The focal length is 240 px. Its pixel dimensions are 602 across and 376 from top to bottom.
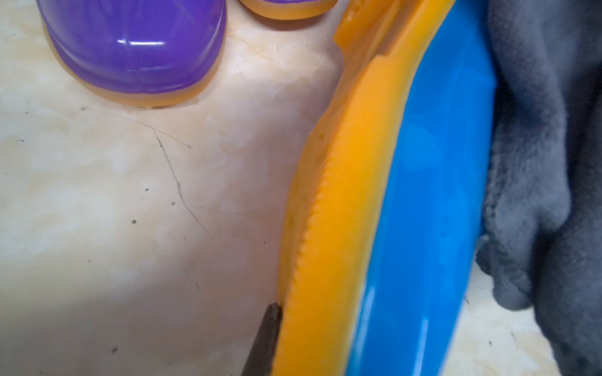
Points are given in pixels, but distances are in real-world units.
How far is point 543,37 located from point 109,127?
16.0 cm

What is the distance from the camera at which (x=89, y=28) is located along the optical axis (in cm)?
8.8

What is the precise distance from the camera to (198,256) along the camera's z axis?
10.9 centimetres

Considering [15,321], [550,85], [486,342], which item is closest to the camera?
[550,85]

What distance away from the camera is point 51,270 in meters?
0.09

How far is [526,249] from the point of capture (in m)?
0.06

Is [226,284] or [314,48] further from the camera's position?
[314,48]

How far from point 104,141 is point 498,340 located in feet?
0.74

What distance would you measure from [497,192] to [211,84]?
0.13 m

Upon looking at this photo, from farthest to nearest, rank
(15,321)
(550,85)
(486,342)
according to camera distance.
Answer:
(486,342)
(15,321)
(550,85)

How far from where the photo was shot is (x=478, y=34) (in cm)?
6.5

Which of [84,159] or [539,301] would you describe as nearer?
[539,301]

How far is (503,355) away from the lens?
14.0cm

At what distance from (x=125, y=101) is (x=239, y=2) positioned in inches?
3.47

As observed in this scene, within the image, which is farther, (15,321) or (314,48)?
(314,48)

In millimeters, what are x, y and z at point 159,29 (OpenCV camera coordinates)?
(-56, -59, 93)

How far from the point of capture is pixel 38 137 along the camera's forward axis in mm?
102

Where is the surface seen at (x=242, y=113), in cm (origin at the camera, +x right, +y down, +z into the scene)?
(-3.2, -3.8, 13.0)

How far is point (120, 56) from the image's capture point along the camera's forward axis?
0.304 feet

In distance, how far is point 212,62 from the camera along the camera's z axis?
11.7 centimetres

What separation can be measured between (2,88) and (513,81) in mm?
192

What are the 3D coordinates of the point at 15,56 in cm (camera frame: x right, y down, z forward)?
(-13.3, -5.7, 10.7)
